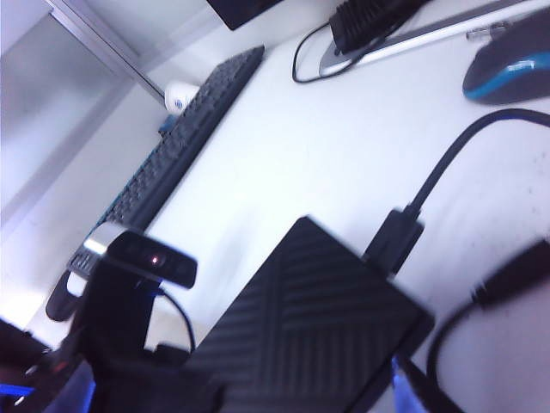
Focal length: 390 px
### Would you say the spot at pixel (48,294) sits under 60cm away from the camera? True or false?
false

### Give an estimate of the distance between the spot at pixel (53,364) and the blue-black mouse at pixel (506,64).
30.2cm

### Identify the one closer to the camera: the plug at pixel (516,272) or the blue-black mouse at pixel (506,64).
the plug

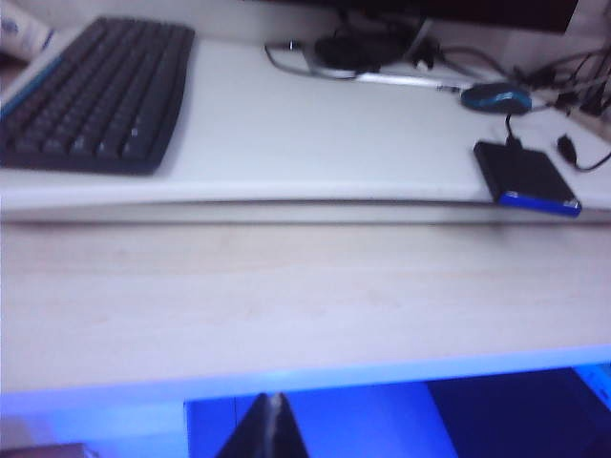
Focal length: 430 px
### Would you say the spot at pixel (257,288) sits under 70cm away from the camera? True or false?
true

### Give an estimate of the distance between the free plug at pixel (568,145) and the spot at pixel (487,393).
62.6cm

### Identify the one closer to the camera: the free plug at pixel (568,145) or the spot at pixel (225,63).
the free plug at pixel (568,145)

